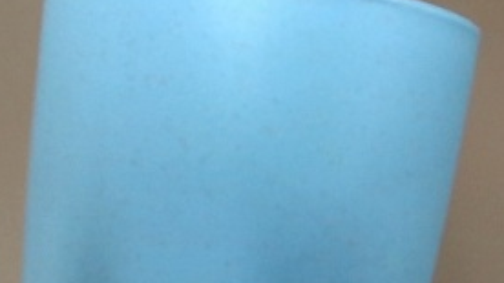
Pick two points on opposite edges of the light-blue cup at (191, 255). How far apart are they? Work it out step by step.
Real size ≈ 6.3 cm
Edges: (26, 240), (429, 278)
Size in the image = √((429 − 26)² + (278 − 240)²) = 405 px
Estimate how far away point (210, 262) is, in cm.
9.4
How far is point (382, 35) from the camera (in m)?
0.09
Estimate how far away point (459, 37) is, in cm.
10.3
